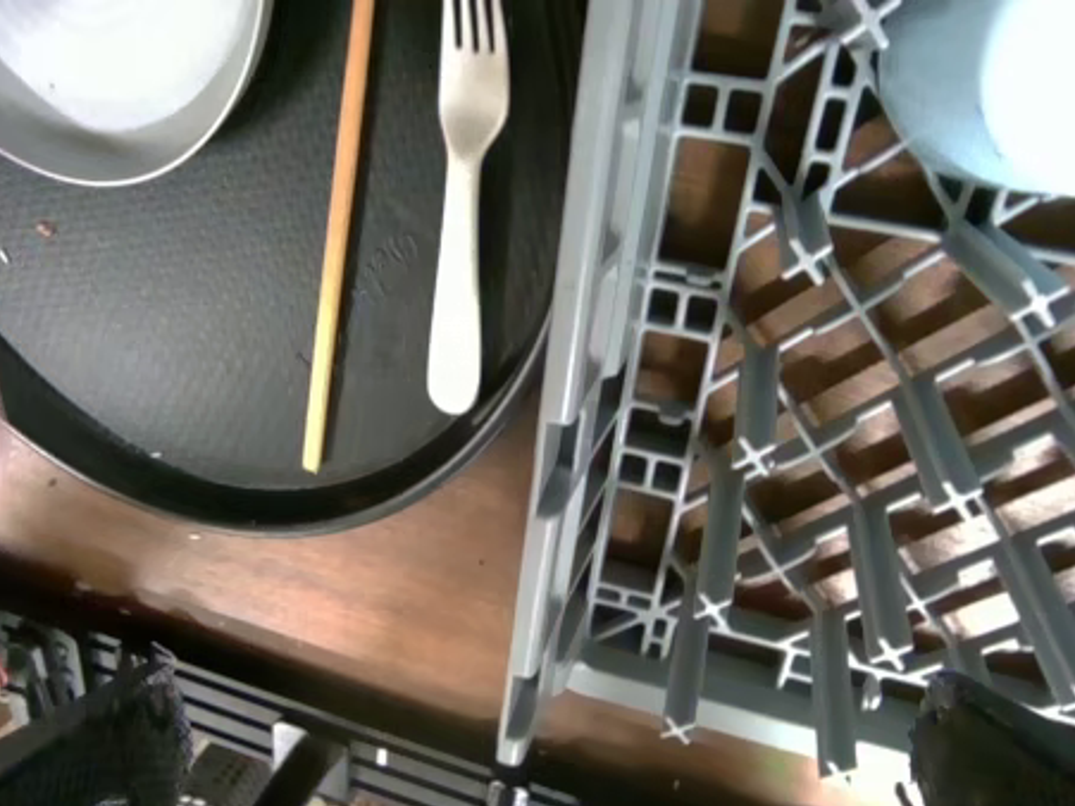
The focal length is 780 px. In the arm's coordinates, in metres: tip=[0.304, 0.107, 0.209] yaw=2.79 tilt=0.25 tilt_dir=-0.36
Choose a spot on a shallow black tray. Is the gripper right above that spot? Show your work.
Shallow black tray: at (139, 313)
Going straight down, the gripper lands at: (691, 299)
Gap right in the image: about -0.253 m
Gap up in the image: about -0.029 m
Image right, in the arm's axes = (cos(yaw), sin(yaw)) = (cos(2.79), sin(2.79)) = (-0.939, 0.344)
Image up, in the arm's axes = (-sin(yaw), cos(yaw)) = (-0.344, -0.939)
Move = gap right * image right + gap up * image up = -0.253 * (-0.939, 0.344) + (-0.029) * (-0.344, -0.939) = (0.248, -0.060) m
New position = tip + move = (0.304, 0.107) + (0.248, -0.060) = (0.552, 0.047) m
Length of the move = sqrt(0.248^2 + (-0.060)^2) = 0.255 m
Lined up (within 0.02 m)? 0.255 >= 0.02, so no
